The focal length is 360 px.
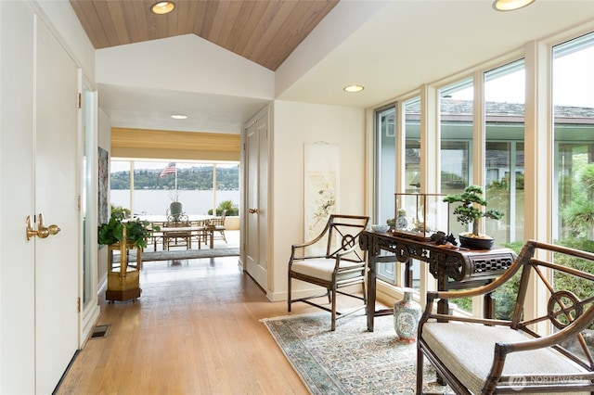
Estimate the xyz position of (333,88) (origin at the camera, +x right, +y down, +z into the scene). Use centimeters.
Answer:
(35, -103, 337)

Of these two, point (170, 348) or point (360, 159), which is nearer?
point (170, 348)

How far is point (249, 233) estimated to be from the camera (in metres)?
4.96

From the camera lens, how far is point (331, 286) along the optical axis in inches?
119

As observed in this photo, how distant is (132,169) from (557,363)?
10.4 meters

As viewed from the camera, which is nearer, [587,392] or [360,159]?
[587,392]

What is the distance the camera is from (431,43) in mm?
2273

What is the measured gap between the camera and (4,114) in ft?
4.72

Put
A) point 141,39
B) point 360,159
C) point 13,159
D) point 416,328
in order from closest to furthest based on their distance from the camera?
1. point 13,159
2. point 416,328
3. point 141,39
4. point 360,159

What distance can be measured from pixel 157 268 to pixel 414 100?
4.34 meters

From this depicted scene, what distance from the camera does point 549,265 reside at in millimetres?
1581

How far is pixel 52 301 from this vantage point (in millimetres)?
2029

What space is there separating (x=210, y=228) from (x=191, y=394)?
17.4 feet

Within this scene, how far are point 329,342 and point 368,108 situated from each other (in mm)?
2632

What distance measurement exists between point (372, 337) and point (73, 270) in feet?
7.39

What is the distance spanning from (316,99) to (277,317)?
2245 mm

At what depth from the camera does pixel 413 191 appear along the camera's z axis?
3.55m

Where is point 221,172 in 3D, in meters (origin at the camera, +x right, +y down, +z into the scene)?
(-2.41, -0.78, 11.36)

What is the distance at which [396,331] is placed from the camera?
9.12 feet

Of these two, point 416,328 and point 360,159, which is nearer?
point 416,328

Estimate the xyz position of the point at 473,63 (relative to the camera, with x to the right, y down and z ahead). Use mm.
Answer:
(1306, -991, 2637)

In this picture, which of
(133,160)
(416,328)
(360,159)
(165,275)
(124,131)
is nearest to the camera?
(416,328)

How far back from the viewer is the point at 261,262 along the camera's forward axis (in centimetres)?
436
